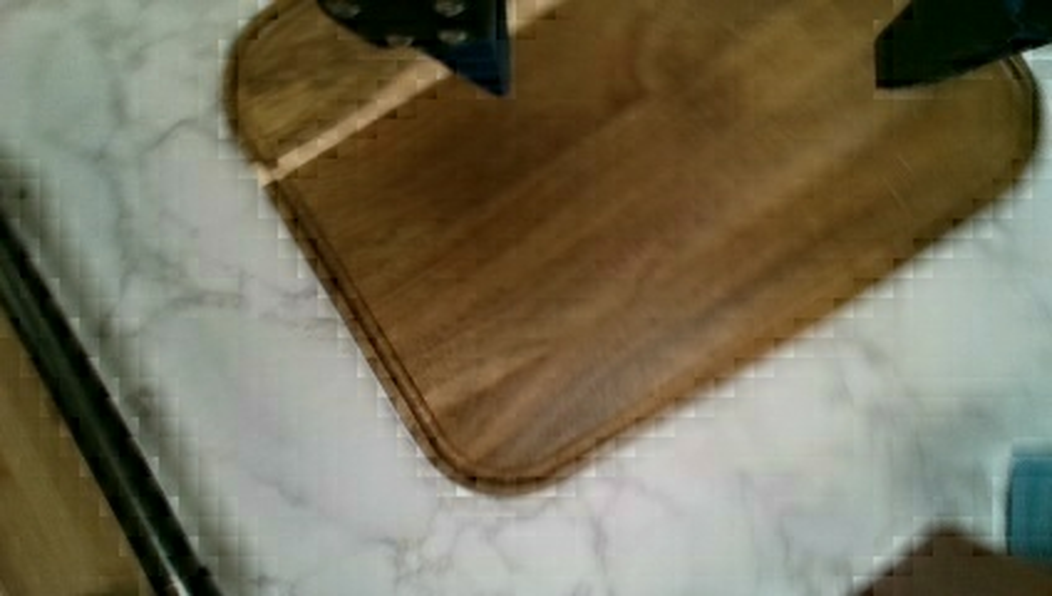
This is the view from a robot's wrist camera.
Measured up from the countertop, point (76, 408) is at 9.0 centimetres.
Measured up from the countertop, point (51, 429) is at 4.3 centimetres.
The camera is 43.1 centimetres above the countertop.
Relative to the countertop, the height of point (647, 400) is 1.5 centimetres.
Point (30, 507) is 8.3 centimetres above the countertop.
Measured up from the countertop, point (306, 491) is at 0.0 centimetres.
